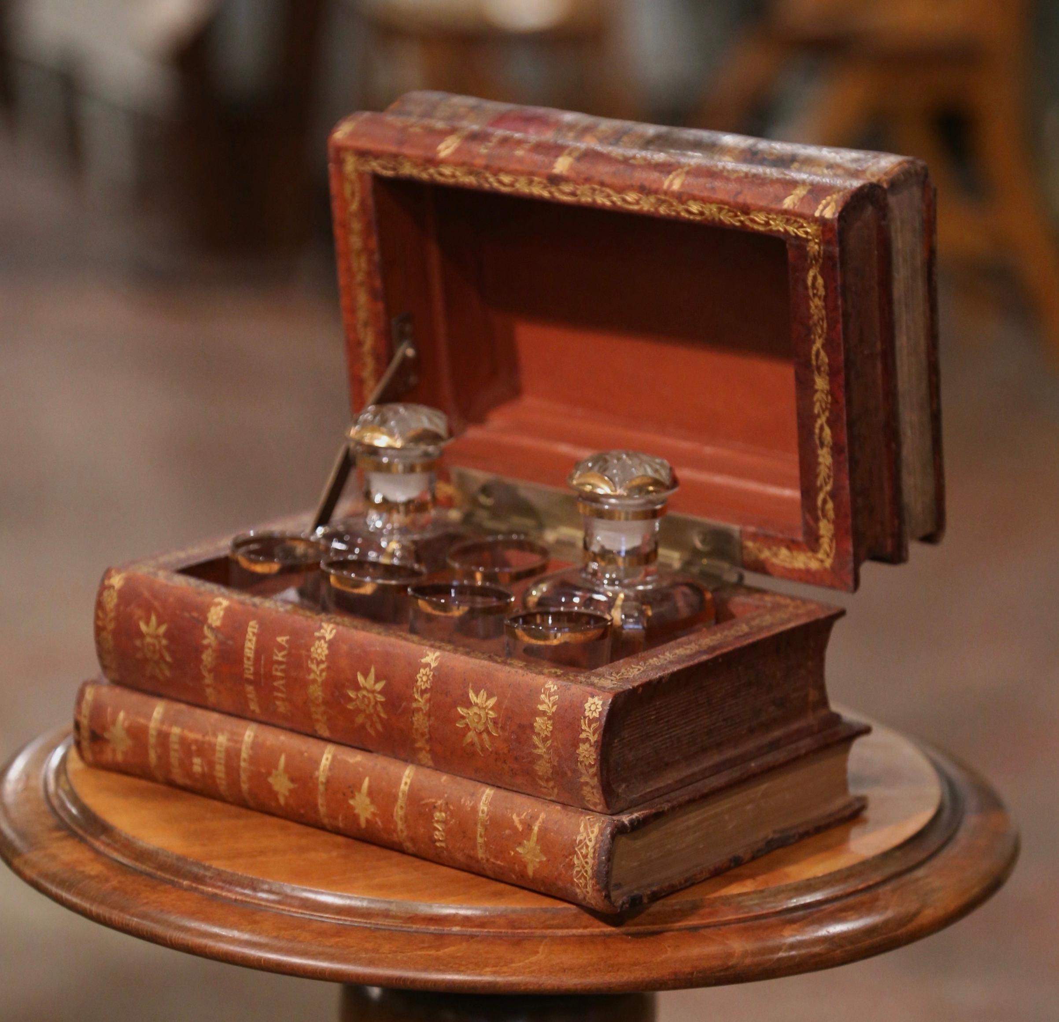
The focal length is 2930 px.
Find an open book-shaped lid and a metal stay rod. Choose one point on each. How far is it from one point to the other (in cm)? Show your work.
Open book-shaped lid: pixel (658, 314), depth ≈ 129.4 cm
Metal stay rod: pixel (373, 398), depth ≈ 128.1 cm
Gap in the image plane ≈ 13.1 cm
Depth gap = 129.4 − 128.1 = 1.3 cm
Straight-line distance = √(gap in the image plane² + depth gap²) = √(13.1² + 1.3²) = 13.2 cm
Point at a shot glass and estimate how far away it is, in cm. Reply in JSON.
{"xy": [560, 638], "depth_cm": 110.8}
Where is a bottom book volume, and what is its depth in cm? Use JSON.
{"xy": [477, 809], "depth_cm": 109.0}
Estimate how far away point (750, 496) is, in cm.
123.6
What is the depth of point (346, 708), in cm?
112.8
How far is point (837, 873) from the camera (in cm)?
111.4
